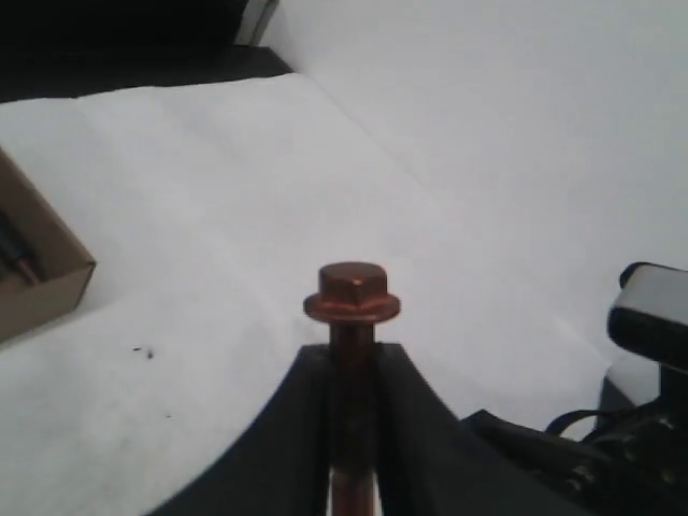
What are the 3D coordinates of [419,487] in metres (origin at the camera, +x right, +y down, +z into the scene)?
(0.010, 0.031, 0.066)

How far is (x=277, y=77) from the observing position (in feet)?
2.05

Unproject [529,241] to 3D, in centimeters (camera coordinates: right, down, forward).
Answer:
(24.0, 0.3, 65.6)

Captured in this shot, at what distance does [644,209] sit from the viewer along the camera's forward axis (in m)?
0.60

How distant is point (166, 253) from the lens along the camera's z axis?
403 mm

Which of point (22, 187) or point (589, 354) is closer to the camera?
point (22, 187)

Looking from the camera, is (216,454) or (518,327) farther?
(518,327)

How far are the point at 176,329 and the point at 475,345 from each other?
0.899ft

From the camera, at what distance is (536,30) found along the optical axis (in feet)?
1.96

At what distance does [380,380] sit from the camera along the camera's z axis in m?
0.10

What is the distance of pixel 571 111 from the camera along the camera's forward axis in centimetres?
61.0

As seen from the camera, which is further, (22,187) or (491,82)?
(491,82)

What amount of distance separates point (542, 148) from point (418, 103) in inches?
6.87

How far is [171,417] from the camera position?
1.082 feet

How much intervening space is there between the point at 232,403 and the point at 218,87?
0.34m

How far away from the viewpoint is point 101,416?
312 millimetres

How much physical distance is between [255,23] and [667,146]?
51.4 cm
